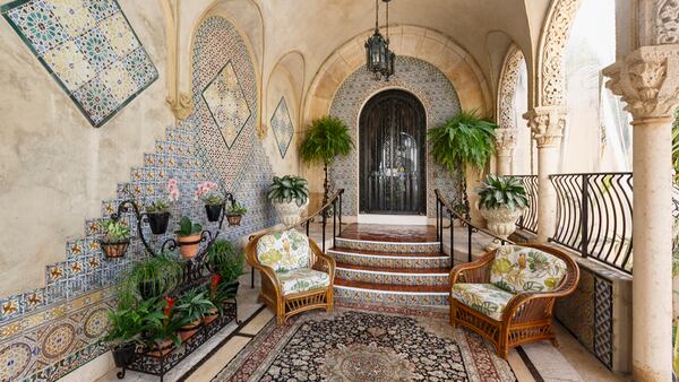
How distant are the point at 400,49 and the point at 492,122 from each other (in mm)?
2449

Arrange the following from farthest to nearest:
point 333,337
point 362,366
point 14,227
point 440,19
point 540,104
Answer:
1. point 440,19
2. point 540,104
3. point 333,337
4. point 362,366
5. point 14,227

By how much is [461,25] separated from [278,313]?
223 inches

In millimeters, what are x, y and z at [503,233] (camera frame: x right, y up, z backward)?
(2198, -570, -4250)

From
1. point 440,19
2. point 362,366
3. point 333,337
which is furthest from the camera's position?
point 440,19

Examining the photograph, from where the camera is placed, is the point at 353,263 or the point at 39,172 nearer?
the point at 39,172

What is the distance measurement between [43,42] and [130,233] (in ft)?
5.01

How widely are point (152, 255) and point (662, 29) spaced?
14.2 feet

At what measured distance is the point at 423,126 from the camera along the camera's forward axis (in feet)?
22.4

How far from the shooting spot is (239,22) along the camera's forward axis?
173 inches

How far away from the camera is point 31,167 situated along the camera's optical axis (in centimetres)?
204

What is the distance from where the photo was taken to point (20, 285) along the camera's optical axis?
1978 mm

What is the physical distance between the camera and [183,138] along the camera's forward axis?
3461mm

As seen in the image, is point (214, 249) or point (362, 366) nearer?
point (362, 366)

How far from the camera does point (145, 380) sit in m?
2.35

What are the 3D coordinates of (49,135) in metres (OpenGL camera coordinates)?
(-1.98, 0.38, -2.15)

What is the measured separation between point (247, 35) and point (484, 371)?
16.2ft

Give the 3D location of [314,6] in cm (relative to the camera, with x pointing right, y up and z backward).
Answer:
(-41, 301, -514)

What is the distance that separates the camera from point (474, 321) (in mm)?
3059

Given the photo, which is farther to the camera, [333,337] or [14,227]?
[333,337]

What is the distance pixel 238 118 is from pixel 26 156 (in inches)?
106

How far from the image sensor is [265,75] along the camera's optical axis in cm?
504

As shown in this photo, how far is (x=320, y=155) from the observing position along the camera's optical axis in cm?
651
